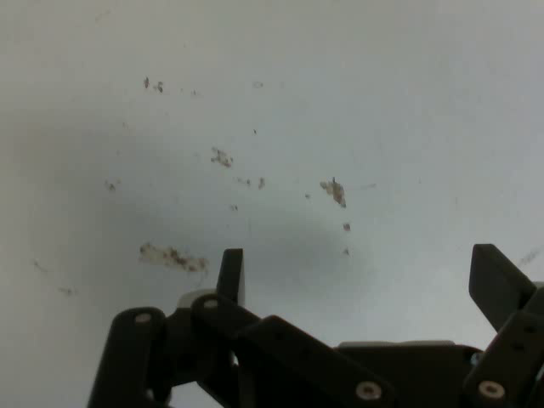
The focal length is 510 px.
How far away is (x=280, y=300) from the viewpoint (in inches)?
9.57

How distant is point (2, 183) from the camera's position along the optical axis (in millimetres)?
252

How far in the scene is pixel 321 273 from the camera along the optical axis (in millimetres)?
244

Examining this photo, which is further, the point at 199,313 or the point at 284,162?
the point at 284,162

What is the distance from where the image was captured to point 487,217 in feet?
0.806

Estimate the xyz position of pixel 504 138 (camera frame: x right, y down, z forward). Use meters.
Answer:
(0.112, -0.031, 0.250)

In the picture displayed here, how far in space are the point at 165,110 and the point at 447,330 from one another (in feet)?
0.560

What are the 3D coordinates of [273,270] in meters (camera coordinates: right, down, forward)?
(0.000, 0.032, 0.245)

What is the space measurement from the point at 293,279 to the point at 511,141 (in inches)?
4.87

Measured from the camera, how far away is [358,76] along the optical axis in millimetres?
254

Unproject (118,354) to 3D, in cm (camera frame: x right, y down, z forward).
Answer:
(-3.3, 3.3, 11.3)

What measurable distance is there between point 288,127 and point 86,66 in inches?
4.14

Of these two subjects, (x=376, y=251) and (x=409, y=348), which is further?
(x=376, y=251)

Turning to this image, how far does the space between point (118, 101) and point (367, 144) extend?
0.124m

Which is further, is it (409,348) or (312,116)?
(312,116)

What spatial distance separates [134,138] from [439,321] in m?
0.169

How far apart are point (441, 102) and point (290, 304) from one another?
0.402 feet

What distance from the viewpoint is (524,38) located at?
10.04 inches

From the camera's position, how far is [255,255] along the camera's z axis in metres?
0.246

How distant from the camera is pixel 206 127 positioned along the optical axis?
0.829 feet

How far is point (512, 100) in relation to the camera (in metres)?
0.252
